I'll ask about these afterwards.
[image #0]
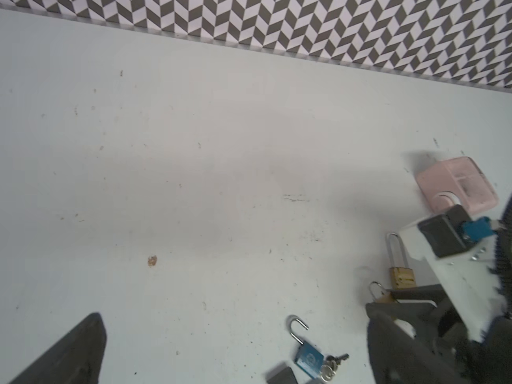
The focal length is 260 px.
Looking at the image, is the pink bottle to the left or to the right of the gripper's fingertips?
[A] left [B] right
B
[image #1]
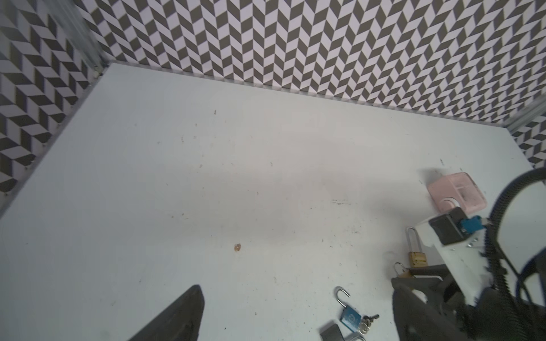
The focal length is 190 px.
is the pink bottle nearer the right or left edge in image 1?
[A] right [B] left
A
